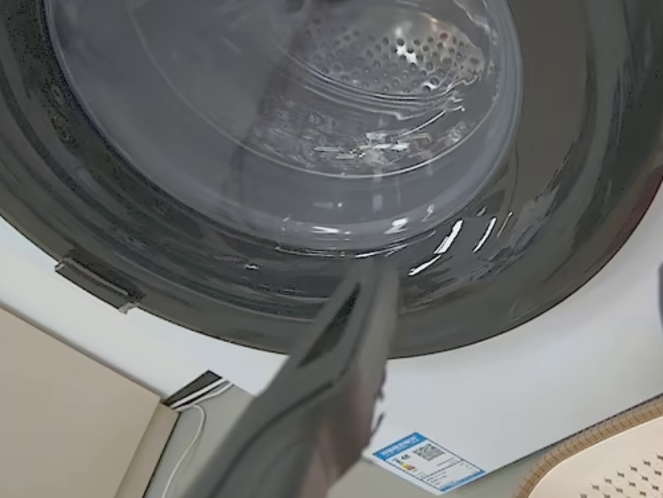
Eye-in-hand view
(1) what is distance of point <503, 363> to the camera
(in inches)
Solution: 23.2 inches
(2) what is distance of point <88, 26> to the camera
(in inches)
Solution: 18.0 inches
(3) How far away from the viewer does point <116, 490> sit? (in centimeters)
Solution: 141.5 centimeters
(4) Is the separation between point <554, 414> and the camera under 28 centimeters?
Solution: no
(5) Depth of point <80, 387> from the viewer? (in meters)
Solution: 1.408 meters
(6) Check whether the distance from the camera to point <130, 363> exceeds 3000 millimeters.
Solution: no
